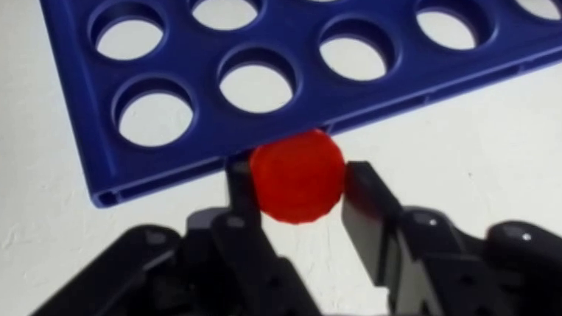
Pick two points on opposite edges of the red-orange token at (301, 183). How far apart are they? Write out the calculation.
Actual size ≈ 2.5 cm
Edge pixels: (287, 138), (313, 220)
Size in the image = √((313 - 287)² + (220 - 138)²) = 86 px
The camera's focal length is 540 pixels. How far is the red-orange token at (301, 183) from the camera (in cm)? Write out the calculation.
Depth = focal length · actual size / size in the image = 540 · 2.5 / 86 = 15.7 cm
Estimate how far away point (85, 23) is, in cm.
17.5
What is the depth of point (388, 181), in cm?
45.6
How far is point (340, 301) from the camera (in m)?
0.371
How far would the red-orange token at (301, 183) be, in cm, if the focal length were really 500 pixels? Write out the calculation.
Depth = focal length · actual size / size in the image = 500 · 2.5 / 86 = 14.5 cm
